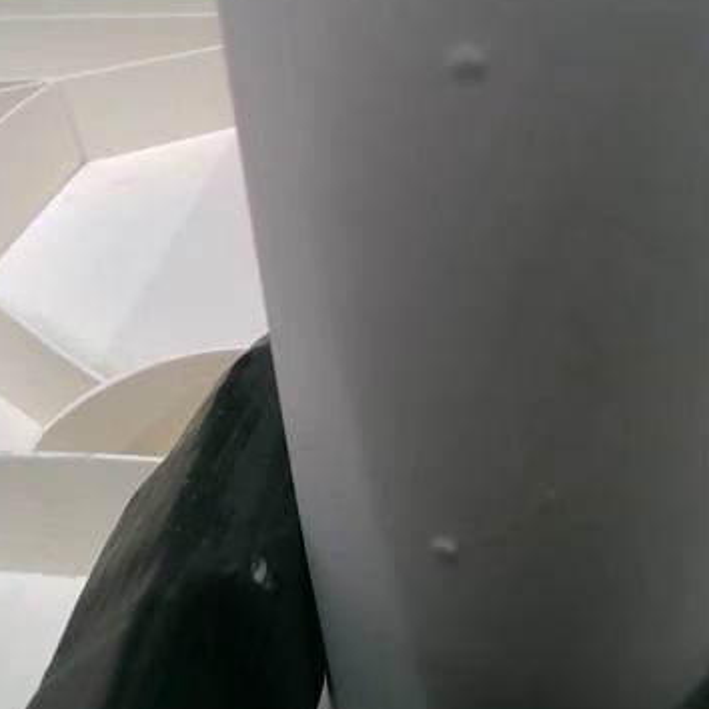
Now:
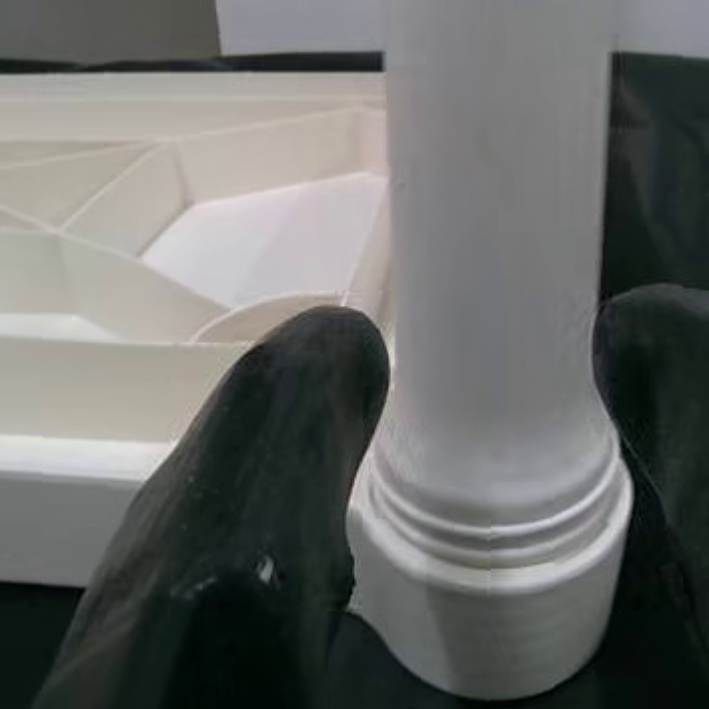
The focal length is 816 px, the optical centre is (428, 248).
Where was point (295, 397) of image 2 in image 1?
on the gripper
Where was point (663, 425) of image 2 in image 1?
on the gripper
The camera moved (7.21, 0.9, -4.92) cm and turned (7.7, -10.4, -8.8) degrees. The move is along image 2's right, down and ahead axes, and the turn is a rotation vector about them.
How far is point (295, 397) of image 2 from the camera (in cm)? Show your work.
In image 1: it moves with the camera, so can't triangulate
Estimated depth ≈ 7.5 cm
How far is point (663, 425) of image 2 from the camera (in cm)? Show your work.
In image 1: it moves with the camera, so can't triangulate
Estimated depth ≈ 8.2 cm
